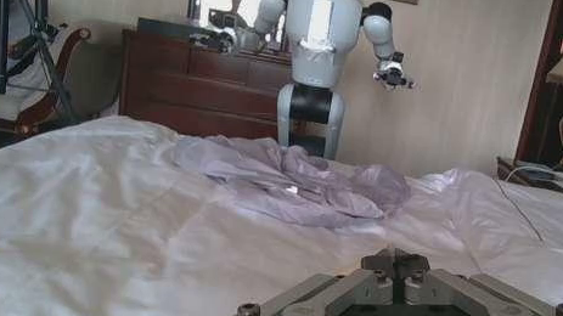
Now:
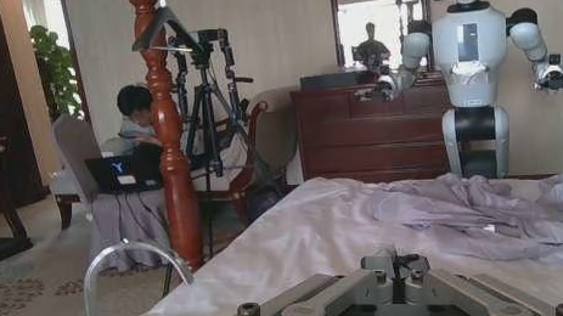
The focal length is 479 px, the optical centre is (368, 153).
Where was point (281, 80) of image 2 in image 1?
[116, 16]
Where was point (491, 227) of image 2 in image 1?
[294, 190]
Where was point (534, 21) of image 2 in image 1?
[388, 17]
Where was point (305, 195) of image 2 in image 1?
[102, 128]
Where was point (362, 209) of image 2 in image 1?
[165, 154]
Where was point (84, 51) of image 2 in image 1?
out of view
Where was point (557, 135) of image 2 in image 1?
[388, 143]
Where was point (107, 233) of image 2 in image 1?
out of view
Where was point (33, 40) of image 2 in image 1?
out of view
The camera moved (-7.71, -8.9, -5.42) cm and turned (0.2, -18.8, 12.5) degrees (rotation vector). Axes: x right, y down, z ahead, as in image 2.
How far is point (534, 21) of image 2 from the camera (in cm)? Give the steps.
In image 1: (388, 17)
Lens distortion: small
With the camera's turn undone = (388, 17) rotated by (-0.2, 18.8, -12.5) degrees = (519, -8)
Shift in y = -8 - 21 = -29 px
Pixels from centre = -8 - 153 = -161 px
Depth = (focal length * move down - pixels from centre * move ahead) / shift = (479 * (-8.9) - (-161) * (-5.42)) / (-29) = (-4263.1 - 872.62) / (-29) = -5135.72 / (-29) = 177.1 cm
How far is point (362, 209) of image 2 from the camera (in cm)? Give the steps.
In image 1: (165, 154)
Lens distortion: small
With the camera's turn undone = (165, 154) rotated by (-0.2, 18.8, -12.5) degrees = (337, 180)
Shift in y = 180 - 209 = -29 px
Pixels from centre = 180 - 153 = 27 px
Depth = (focal length * move down - pixels from centre * move ahead) / shift = (479 * (-8.9) - 27 * (-5.42)) / (-29) = (-4263.1 - (-146.34)) / (-29) = -4116.76 / (-29) = 142.0 cm
